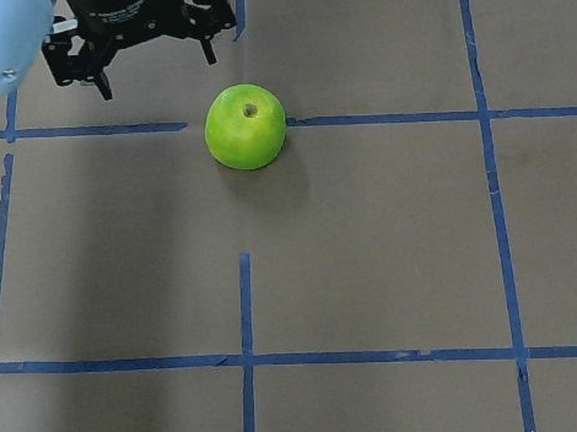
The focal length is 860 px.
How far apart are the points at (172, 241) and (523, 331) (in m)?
0.337
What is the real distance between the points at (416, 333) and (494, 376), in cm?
7.6
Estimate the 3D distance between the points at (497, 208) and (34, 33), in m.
0.551
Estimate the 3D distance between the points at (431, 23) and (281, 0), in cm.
16.4
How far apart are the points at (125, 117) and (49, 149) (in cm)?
8.5
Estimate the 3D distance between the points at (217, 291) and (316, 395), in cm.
13.1
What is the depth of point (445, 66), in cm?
90.1
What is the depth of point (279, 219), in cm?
83.8
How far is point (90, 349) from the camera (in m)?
0.797
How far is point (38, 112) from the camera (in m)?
0.902
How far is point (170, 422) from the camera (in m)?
0.768
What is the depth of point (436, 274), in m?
0.807
